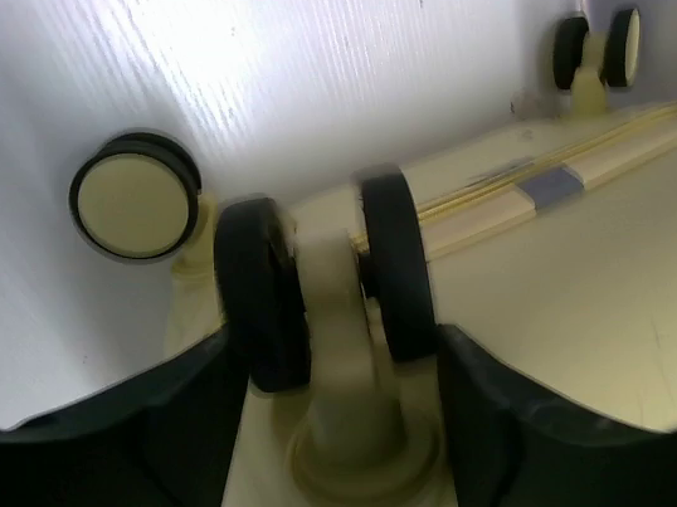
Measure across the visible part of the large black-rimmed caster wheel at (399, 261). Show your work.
Physical size ≈ 1.6 cm
Edges: (362, 269), (424, 256)
Size in pixels = √((424 - 362)² + (269 - 256)²) = 63 px
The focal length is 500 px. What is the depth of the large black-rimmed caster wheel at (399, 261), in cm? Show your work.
Distance = focal length · physical size / size in pixels = 500 · 1.6 / 63 = 12.7 cm
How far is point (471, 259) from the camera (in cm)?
18.7
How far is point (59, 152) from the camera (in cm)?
24.1
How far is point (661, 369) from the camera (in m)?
0.14
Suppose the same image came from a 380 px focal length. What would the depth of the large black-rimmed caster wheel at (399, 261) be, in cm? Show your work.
Distance = focal length · physical size / size in pixels = 380 · 1.6 / 63 = 9.7 cm
